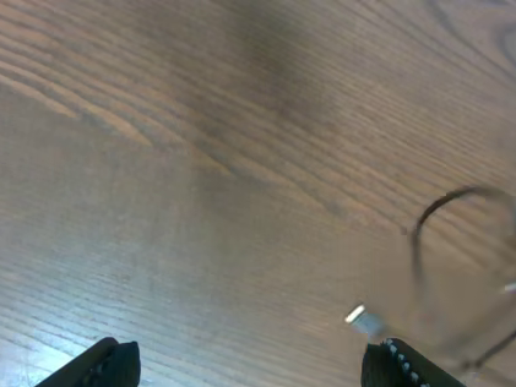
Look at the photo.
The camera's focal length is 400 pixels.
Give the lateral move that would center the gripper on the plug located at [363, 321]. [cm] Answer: 10.2 cm right
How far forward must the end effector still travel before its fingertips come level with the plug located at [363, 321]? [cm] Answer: approx. 21.8 cm
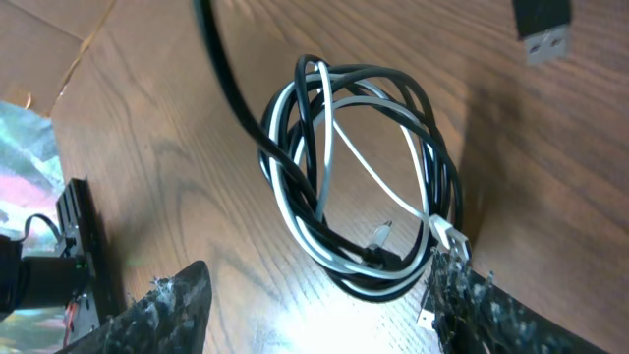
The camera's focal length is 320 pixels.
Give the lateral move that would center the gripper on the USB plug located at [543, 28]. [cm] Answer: 15.5 cm right
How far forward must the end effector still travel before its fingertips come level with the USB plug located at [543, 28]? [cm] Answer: approx. 16.5 cm
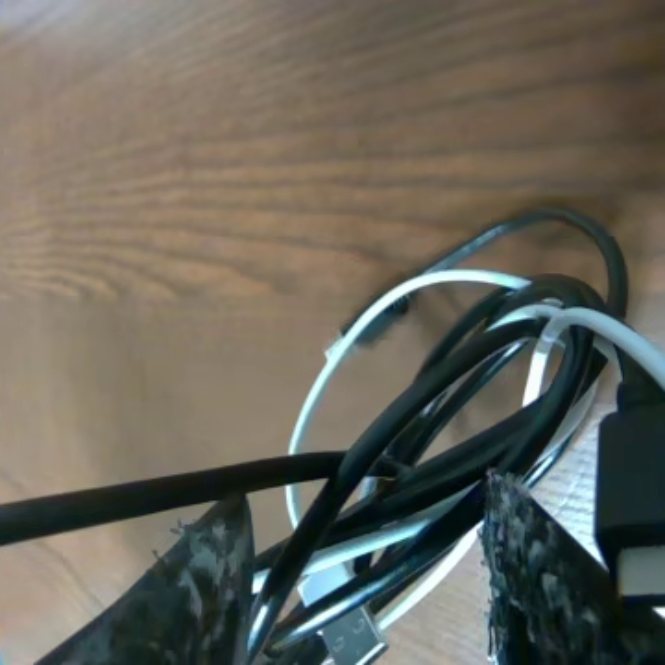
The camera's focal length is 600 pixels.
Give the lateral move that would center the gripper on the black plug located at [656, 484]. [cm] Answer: 4.1 cm right
